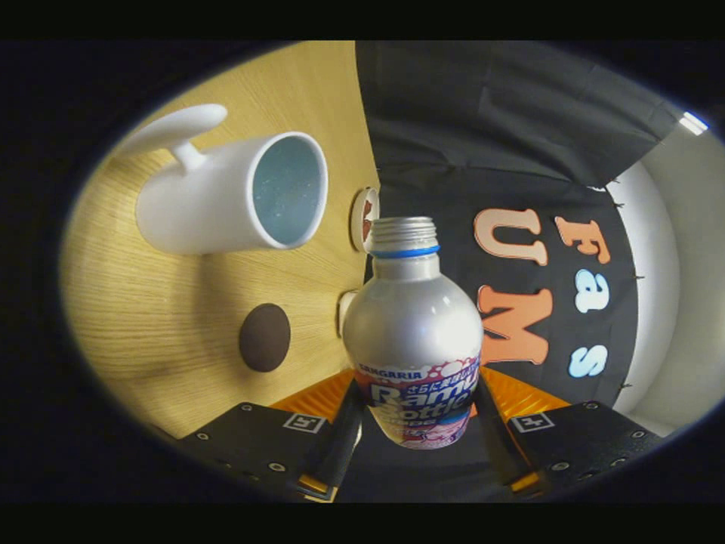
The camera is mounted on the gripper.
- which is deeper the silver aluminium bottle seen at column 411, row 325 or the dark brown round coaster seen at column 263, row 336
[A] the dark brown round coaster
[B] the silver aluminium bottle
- [A] the dark brown round coaster
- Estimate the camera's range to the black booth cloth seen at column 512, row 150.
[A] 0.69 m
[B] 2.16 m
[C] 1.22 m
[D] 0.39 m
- [A] 0.69 m
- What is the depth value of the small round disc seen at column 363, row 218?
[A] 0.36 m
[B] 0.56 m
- [B] 0.56 m
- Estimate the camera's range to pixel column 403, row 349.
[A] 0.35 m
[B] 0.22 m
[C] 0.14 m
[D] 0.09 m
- [D] 0.09 m
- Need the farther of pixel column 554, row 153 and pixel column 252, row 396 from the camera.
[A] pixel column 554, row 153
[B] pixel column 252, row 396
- [A] pixel column 554, row 153
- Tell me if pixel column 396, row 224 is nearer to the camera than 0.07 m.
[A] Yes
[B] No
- [B] No
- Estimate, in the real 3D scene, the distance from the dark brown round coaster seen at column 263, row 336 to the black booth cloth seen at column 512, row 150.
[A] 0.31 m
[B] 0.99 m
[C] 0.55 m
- [B] 0.99 m
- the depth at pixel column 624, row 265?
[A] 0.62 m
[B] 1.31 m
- [A] 0.62 m
